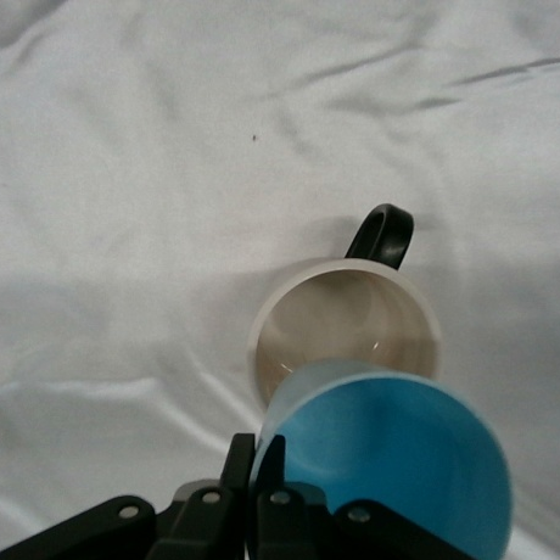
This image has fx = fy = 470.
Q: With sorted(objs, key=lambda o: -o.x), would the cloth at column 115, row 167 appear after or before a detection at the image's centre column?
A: after
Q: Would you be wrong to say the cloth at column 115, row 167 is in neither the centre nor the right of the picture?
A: no
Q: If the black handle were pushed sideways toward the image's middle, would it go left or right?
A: left
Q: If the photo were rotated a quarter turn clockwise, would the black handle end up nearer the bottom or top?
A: bottom
